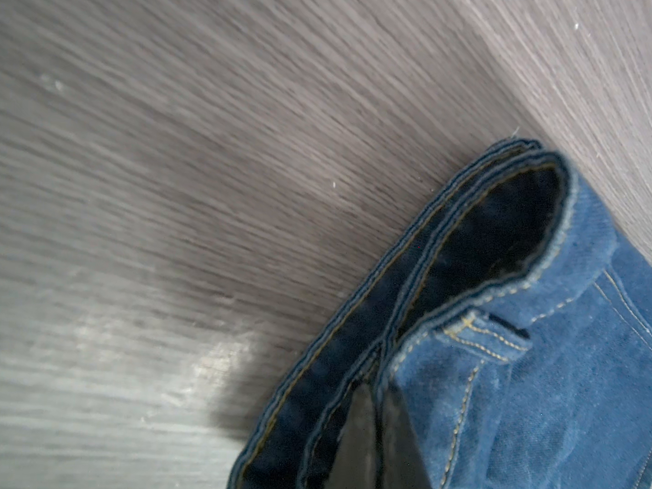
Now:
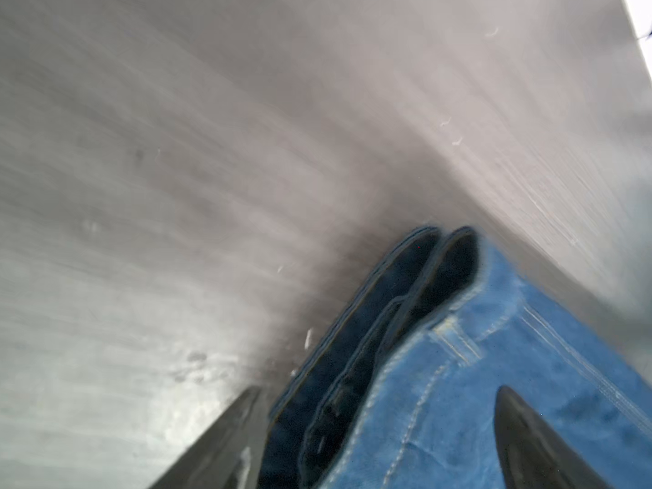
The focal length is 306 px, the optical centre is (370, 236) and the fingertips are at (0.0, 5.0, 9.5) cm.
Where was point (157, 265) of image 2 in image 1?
[160, 162]
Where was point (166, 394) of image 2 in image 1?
[184, 346]
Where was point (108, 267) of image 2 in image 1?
[86, 156]
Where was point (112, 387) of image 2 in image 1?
[110, 334]
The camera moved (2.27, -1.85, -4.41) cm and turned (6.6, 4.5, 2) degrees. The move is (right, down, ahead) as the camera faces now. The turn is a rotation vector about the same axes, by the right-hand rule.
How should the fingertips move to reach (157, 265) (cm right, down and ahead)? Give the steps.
Same point in image 1: (160, 162)
Lens distortion: small
Without the rotation = (160, 162) rotated by (-6.6, -4.5, -2) degrees = (125, 203)
Shift in y = 203 - 265 = -62 px
Pixels from centre = 203 - 236 = -33 px
Depth = (focal length * move down - pixels from centre * move ahead) / shift = (306 * (-1.85) - (-33) * (-4.41)) / (-62) = (-566.1 - 145.53) / (-62) = -711.63 / (-62) = 11.5 cm
Right of the camera = (x - centre x) * depth / focal length = (157 - 370) * 11.5 / 306 = -8.0 cm
Down from the camera = (y - centre y) * depth / focal length = (265 - 236) * 11.5 / 306 = 1.1 cm
From the fingertips = (right, down, depth) - fingertips = (-8.0, 1.1, 11.5) - (0.0, 5.0, 9.5) = (-8.0, -3.9, 2.0) cm
Between the fingers? no
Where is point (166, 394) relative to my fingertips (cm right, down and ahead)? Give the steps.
Same point in image 1: (184, 346)
Lens distortion: small
Without the rotation = (184, 346) rotated by (-6.6, -4.5, -2) degrees = (143, 403)
Shift in x = 143 - 166 = -23 px
Pixels from centre = 143 - 370 = -227 px
Depth = (focal length * move right - pixels from centre * move ahead) / shift = (306 * 2.27 - (-227) * (-4.41)) / (-23) = (694.62 - 1001.07) / (-23) = -306.45 / (-23) = 13.3 cm
Right of the camera ~ -8.9 cm
Down from the camera ~ 6.5 cm
From the fingertips = (right, down, depth) - fingertips = (-8.9, 6.5, 13.3) - (0.0, 5.0, 9.5) = (-8.9, 1.5, 3.8) cm
Between the fingers? no
